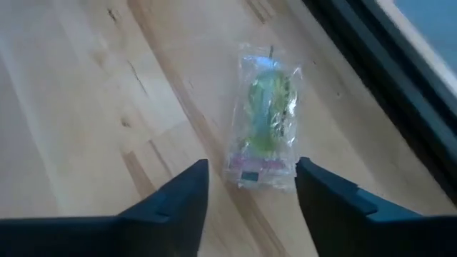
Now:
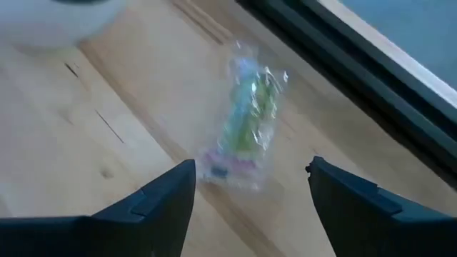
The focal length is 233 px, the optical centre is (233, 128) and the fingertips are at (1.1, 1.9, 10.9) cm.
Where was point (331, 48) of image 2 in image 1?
[375, 49]
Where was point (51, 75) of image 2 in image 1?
[92, 16]
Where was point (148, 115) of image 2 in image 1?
[178, 77]
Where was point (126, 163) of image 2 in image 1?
[146, 117]
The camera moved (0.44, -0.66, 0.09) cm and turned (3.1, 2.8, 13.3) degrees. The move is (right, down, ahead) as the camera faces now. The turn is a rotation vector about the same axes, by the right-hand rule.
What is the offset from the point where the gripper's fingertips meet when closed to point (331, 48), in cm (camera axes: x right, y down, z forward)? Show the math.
Match in image 1: (375, 49)
Lens distortion: small
With the camera's turn undone = (375, 49) rotated by (-3.1, -2.8, -13.3) degrees = (338, 37)
Disparity in y = 37 - 48 = -11 px
Pixels from centre = 37 - 128 = -91 px
Depth = (focal length × move down - pixels from centre × move ahead) / disparity = (233 × (-0.66) - (-91) × 0.09) / (-11) = (-153.78 - (-8.19)) / (-11) = -145.59 / (-11) = 13.2 cm
Right of the camera = (x - centre x) × depth / focal length = (331 - 233) × 13.2 / 233 = 5.6 cm
Down from the camera = (y - centre y) × depth / focal length = (48 - 128) × 13.2 / 233 = -4.5 cm
From the fingertips = (right, down, depth) - fingertips = (5.6, -4.5, 13.2) - (1.1, 1.9, 10.9) = (4.5, -6.4, 2.3) cm
Between the fingers? no
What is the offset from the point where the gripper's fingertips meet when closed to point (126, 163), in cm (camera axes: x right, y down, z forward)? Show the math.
Match in image 1: (146, 117)
Lens distortion: small
With the camera's turn undone = (146, 117) rotated by (-3.1, -2.8, -13.3) degrees = (134, 151)
Disparity in y = 151 - 163 = -12 px
Pixels from centre = 151 - 128 = 23 px
Depth = (focal length × move down - pixels from centre × move ahead) / disparity = (233 × (-0.66) - 23 × 0.09) / (-12) = (-153.78 - 2.07) / (-12) = -155.85 / (-12) = 13.0 cm
Right of the camera = (x - centre x) × depth / focal length = (126 - 233) × 13.0 / 233 = -6.0 cm
Down from the camera = (y - centre y) × depth / focal length = (163 - 128) × 13.0 / 233 = 2.0 cm
From the fingertips = (right, down, depth) - fingertips = (-6.0, 2.0, 13.0) - (1.1, 1.9, 10.9) = (-7.1, 0.1, 2.1) cm
Between the fingers? no
